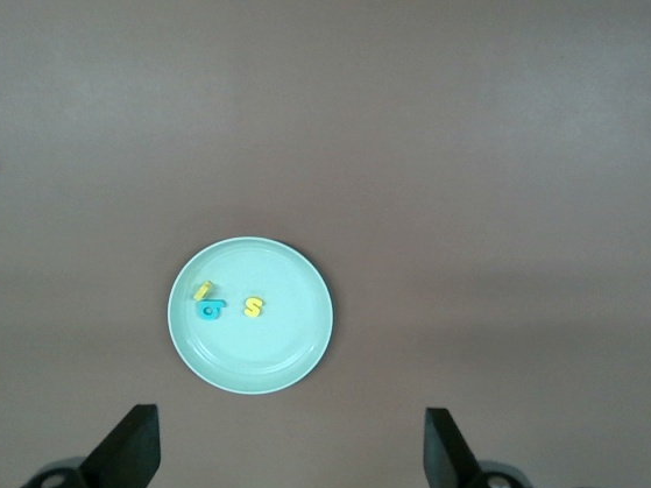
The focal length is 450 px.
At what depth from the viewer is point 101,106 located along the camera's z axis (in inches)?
20.64

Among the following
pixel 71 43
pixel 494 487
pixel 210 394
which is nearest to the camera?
pixel 494 487

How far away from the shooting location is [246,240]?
0.534m

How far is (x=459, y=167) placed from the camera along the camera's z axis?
540 millimetres

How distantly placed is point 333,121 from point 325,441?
1.359 ft

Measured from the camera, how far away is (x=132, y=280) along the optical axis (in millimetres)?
559

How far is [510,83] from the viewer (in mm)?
524

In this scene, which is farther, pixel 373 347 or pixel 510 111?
pixel 373 347

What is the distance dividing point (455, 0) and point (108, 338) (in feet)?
1.913

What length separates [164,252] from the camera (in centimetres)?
55.4

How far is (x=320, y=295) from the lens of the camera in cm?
54.5

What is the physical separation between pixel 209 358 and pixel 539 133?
0.488 meters

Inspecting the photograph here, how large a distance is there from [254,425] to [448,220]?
0.367 metres

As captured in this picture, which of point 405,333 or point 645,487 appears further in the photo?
point 645,487

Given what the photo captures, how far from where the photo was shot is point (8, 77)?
51.8cm

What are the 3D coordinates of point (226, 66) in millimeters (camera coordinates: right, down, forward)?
(-113, -202, 518)

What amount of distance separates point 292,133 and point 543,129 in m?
0.296

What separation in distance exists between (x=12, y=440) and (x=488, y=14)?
806 millimetres

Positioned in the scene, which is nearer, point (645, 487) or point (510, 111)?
point (510, 111)

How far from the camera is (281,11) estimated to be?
509mm

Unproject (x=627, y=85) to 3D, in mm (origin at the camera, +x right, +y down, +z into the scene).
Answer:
(352, -185, 525)

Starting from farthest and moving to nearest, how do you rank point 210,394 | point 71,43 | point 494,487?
point 210,394 > point 71,43 > point 494,487

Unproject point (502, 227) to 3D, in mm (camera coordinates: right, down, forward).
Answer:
(217, -20, 552)
